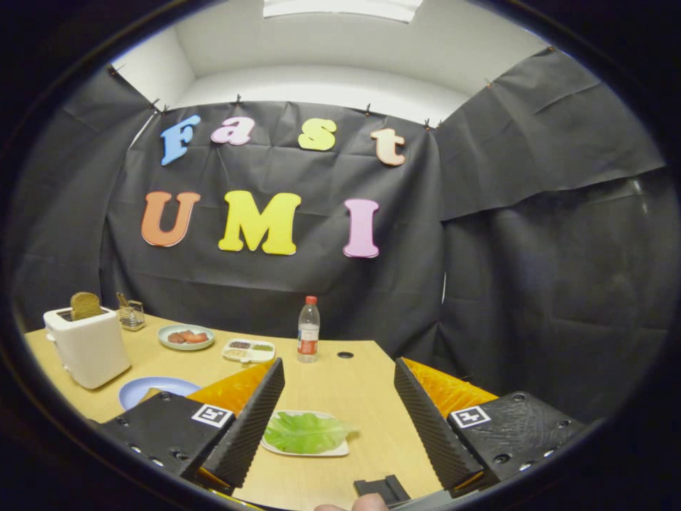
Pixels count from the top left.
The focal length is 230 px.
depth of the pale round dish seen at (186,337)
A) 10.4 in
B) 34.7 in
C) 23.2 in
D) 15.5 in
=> C)
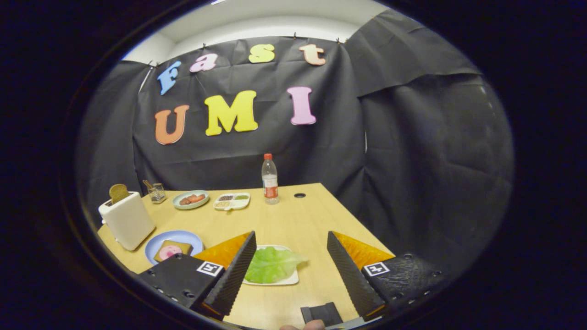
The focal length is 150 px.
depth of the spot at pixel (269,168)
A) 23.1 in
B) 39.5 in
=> A)
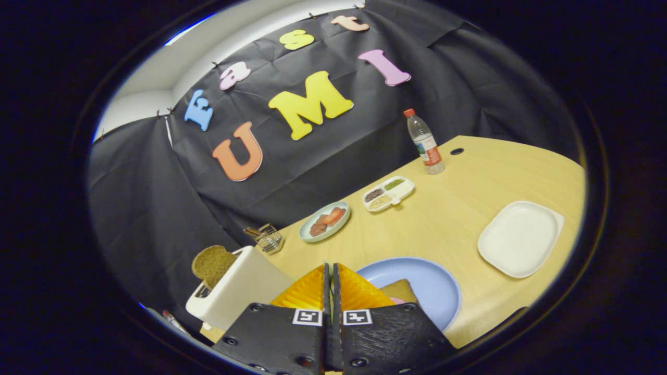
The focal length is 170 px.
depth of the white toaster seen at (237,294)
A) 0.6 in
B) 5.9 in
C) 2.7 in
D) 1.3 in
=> B)
